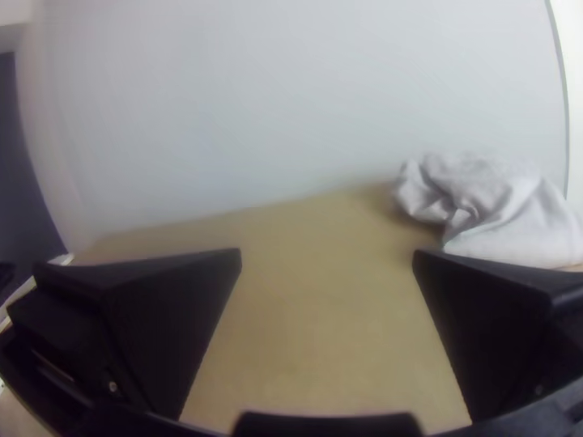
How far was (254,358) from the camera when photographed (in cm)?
24.9

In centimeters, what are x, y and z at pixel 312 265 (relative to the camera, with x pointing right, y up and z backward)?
(2.7, -6.3, -36.4)

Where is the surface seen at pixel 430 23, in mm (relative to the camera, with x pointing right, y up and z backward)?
(296, 428, -443)

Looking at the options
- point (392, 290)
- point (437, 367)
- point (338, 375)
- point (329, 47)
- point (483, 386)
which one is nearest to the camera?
point (483, 386)

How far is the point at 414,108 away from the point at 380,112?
0.081 m

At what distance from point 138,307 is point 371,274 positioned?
0.936 feet

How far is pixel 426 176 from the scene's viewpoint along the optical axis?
1.219ft

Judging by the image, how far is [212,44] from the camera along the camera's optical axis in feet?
1.944

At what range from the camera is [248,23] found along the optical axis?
21.52 inches

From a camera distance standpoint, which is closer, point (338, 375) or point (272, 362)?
point (338, 375)

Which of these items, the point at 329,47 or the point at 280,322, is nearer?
the point at 280,322

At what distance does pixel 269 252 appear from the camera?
1.427 feet

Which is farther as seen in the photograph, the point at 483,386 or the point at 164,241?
the point at 164,241

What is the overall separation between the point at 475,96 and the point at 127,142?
1.040 metres

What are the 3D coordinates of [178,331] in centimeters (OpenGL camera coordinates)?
(-3.3, -3.3, -7.1)

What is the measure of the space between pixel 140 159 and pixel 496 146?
1054mm

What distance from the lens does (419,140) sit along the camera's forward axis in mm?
581

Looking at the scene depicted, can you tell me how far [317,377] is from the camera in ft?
0.691

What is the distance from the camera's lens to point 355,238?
0.390m

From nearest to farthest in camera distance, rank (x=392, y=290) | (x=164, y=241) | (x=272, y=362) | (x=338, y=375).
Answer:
(x=338, y=375) < (x=272, y=362) < (x=392, y=290) < (x=164, y=241)

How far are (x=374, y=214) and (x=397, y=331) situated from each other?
23.7cm

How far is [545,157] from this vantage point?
49.5cm

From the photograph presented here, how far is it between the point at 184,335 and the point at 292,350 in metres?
0.199
